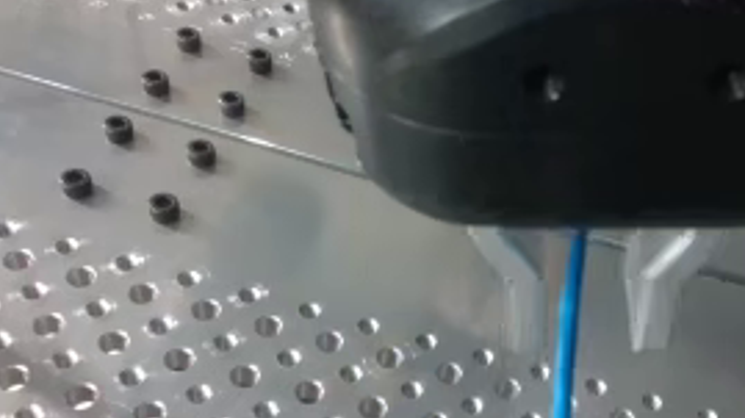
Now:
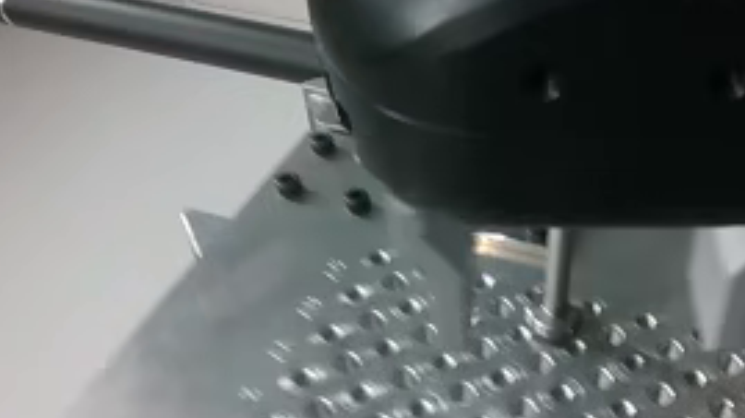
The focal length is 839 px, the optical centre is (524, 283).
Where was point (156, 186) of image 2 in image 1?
out of view
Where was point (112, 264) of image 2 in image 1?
out of view
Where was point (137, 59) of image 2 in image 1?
out of view
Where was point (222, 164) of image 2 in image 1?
out of view
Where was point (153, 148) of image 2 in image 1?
out of view
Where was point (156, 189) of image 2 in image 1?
out of view
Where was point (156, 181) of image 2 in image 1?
out of view
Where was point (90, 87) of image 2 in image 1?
out of view
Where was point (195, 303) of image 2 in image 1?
out of view
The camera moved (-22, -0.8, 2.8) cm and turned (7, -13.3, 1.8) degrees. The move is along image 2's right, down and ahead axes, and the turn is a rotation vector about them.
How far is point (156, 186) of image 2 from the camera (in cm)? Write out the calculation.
Same point in image 1: out of view, so can't triangulate
Depth by eye ≈ 147.0 cm
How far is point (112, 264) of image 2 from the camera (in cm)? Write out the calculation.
Same point in image 1: out of view, so can't triangulate
Depth by eye ≈ 134.6 cm
